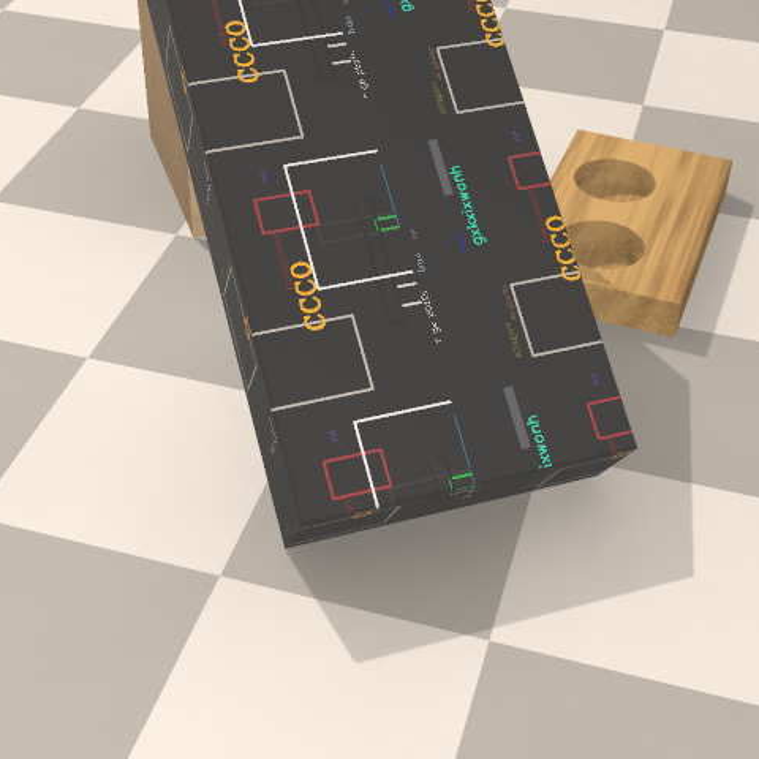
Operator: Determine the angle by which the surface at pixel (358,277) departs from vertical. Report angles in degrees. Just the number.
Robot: 57
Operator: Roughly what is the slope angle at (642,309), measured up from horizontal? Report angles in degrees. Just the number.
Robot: 90
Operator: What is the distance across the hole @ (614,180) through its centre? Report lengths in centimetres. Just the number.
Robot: 2.1
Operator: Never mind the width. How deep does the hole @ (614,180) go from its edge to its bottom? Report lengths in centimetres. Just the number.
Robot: 0.8
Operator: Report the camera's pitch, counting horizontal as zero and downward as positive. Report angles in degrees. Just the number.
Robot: 40
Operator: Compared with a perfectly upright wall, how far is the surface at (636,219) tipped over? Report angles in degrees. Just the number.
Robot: 90
